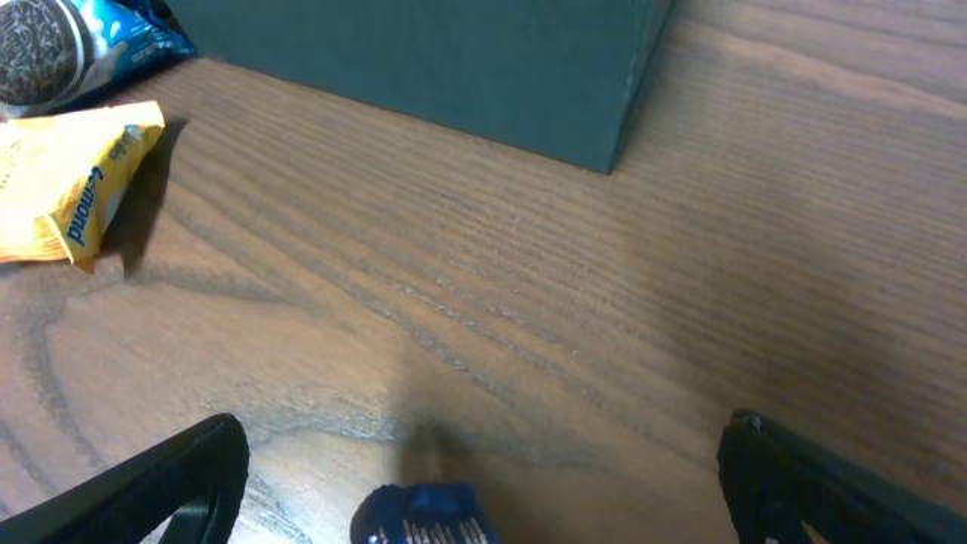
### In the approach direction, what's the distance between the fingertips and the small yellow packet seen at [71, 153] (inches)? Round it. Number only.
4

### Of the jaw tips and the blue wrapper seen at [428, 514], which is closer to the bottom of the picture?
the blue wrapper seen at [428, 514]

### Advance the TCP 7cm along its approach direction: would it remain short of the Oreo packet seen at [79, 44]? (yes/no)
yes

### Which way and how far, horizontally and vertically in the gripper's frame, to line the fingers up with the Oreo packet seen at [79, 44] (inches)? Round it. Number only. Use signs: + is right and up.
(-7, 3)

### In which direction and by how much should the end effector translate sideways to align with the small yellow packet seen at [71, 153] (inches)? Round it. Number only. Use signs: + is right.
-6

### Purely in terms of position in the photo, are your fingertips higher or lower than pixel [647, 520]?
higher

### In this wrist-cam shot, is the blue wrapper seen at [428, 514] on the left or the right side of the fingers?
left

